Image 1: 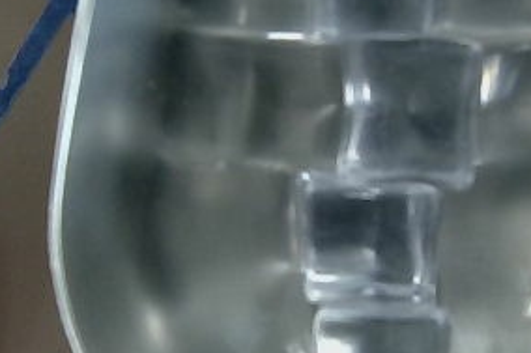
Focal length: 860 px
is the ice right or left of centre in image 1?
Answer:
right
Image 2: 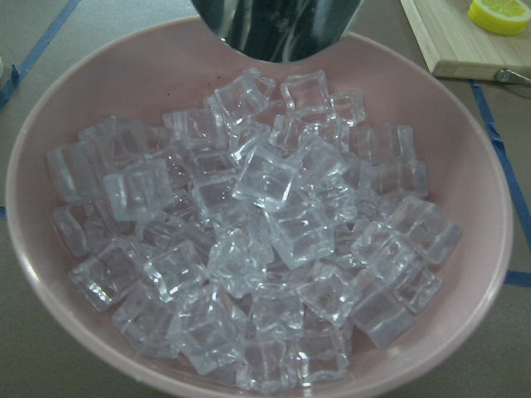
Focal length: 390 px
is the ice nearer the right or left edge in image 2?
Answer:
left
